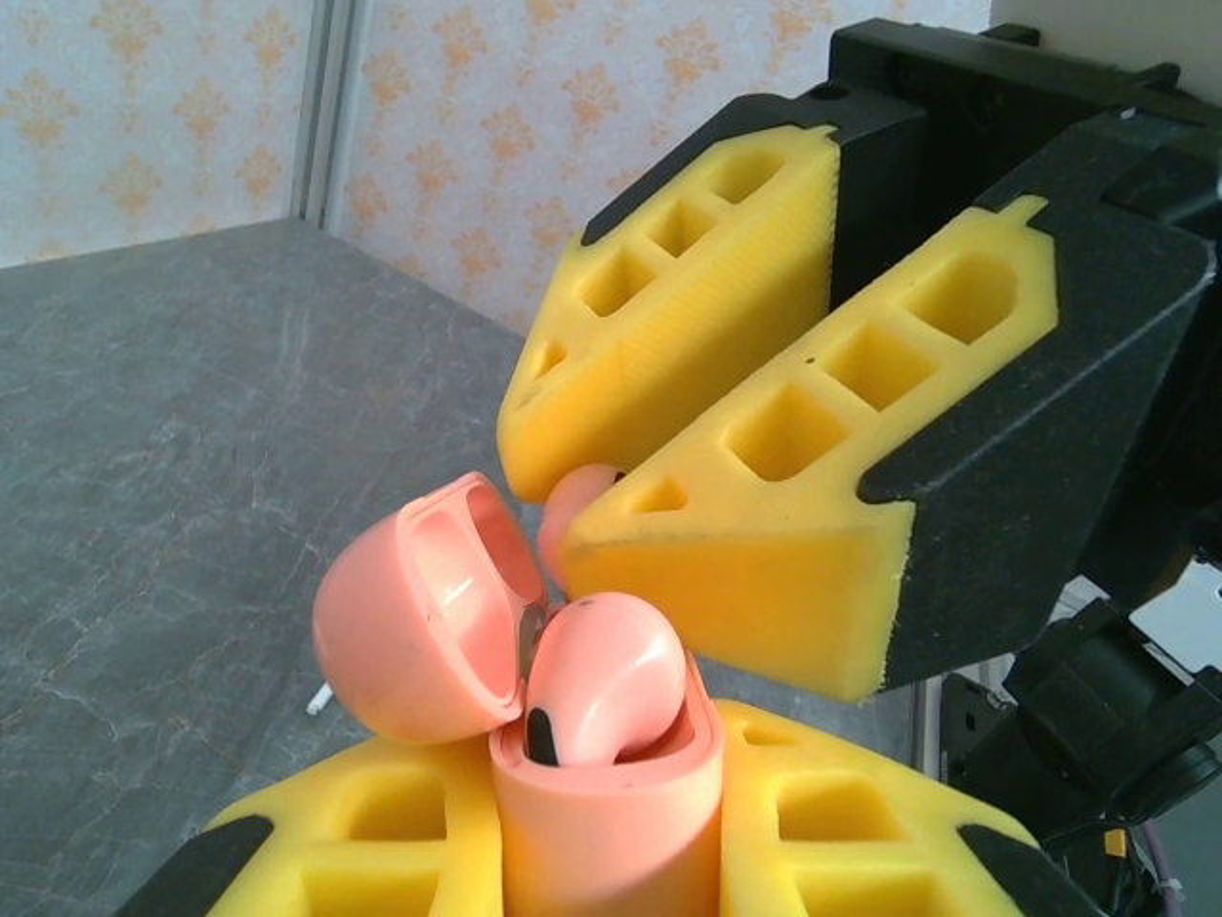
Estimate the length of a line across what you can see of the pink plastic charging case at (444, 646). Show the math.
True span ≈ 2.0 cm
Edges: (382, 521), (487, 731)
Span in the image = sqrt((487 - 382)^2 + (731 - 521)^2) = 235 px
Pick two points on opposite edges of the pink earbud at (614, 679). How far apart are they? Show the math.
True span ≈ 1.4 cm
Edges: (529, 679), (684, 679)
Span in the image = 684 - 529 = 155 px
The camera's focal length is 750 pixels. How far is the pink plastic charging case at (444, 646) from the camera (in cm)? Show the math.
Depth = focal length * true span / span in the image = 750 * 2.0 / 235 = 6.4 cm
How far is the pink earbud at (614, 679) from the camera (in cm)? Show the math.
Depth = focal length * true span / span in the image = 750 * 1.4 / 155 = 6.8 cm
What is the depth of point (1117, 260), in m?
0.070
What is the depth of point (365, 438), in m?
0.524
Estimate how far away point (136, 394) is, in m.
0.480
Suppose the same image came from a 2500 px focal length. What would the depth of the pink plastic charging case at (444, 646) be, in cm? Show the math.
Depth = focal length * true span / span in the image = 2500 * 2.0 / 235 = 21.3 cm
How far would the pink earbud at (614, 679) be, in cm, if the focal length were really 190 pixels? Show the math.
Depth = focal length * true span / span in the image = 190 * 1.4 / 155 = 1.7 cm
